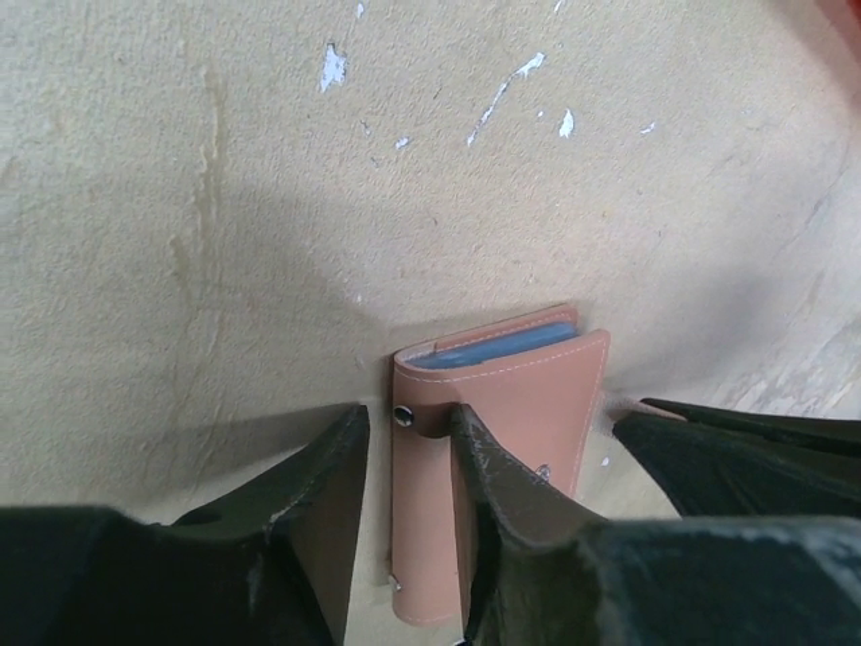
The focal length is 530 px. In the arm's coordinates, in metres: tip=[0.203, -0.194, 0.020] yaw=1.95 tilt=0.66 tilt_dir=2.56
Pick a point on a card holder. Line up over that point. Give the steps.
Card holder: at (533, 397)
Going straight down, the gripper lands at: (408, 415)
Error right in the picture ≈ 0.040 m
Error up in the picture ≈ -0.004 m
Picture right, in the arm's axes = (cos(yaw), sin(yaw)) = (cos(1.95), sin(1.95)) = (-0.370, 0.929)
Picture up, in the arm's axes = (-sin(yaw), cos(yaw)) = (-0.929, -0.370)
Move = error right * picture right + error up * picture up = 0.040 * (-0.370, 0.929) + (-0.004) * (-0.929, -0.370) = (-0.011, 0.039) m
Goal = tip + move = (0.203, -0.194) + (-0.011, 0.039) = (0.192, -0.155) m
Distance to move = sqrt((-0.011)^2 + 0.039^2) = 0.041 m
Lined up to begin with (within 0.02 m)? 0.041 >= 0.02, so no
